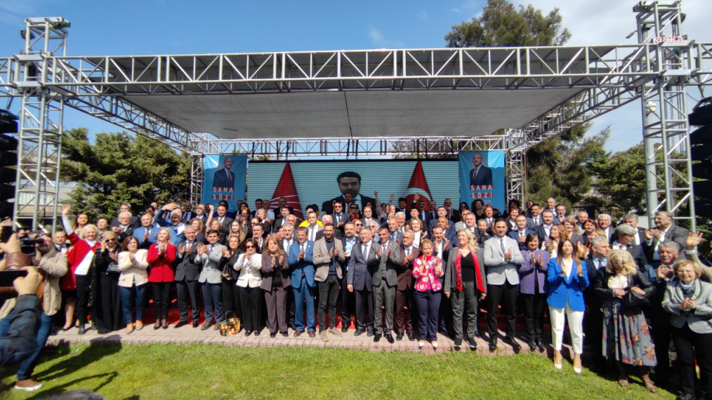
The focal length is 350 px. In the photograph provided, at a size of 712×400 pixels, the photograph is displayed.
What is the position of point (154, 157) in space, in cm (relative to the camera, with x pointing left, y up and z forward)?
(926, 195, 1597)

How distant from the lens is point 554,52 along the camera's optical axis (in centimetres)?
734

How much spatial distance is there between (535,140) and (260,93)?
306 inches

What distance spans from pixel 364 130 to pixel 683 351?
852cm

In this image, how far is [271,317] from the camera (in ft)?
15.9

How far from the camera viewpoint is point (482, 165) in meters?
10.7

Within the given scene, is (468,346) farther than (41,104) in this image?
No

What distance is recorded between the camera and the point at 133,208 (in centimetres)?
1550

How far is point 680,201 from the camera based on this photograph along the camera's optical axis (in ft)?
20.4

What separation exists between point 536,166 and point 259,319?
17781 mm

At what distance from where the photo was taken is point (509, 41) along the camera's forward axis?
17831mm

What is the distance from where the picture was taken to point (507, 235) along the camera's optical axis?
4.95 m

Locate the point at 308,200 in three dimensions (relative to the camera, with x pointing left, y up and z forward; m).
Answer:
(1.50, -0.01, 10.99)

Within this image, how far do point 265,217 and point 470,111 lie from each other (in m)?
5.75

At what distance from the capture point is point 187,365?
4062 mm

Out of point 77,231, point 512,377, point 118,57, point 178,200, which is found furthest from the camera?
point 178,200

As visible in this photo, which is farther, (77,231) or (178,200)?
(178,200)

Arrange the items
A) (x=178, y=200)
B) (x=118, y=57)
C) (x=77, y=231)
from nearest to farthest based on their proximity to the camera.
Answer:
(x=77, y=231), (x=118, y=57), (x=178, y=200)

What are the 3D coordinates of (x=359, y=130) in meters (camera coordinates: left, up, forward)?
(-0.09, 2.11, 10.51)

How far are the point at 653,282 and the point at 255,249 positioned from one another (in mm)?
4681

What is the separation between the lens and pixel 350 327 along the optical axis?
203 inches

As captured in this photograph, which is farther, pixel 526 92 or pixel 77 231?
pixel 526 92

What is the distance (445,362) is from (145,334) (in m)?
4.16
